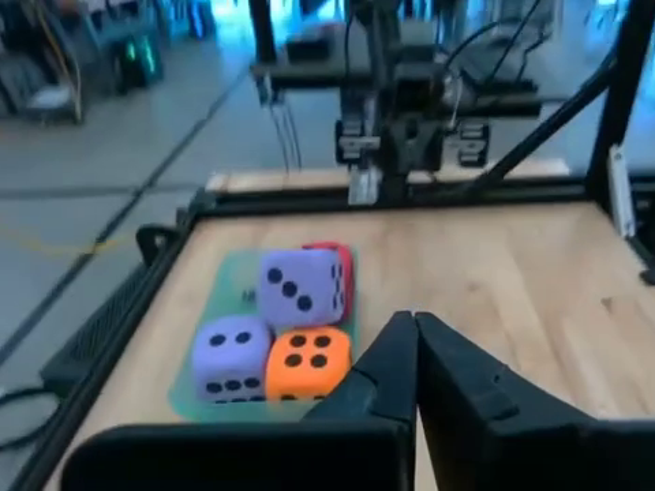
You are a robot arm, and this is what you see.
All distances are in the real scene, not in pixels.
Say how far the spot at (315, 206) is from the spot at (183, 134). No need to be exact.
2.99 m
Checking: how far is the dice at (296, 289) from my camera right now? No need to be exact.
0.47 m
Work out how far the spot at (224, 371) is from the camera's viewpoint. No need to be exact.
0.44 m
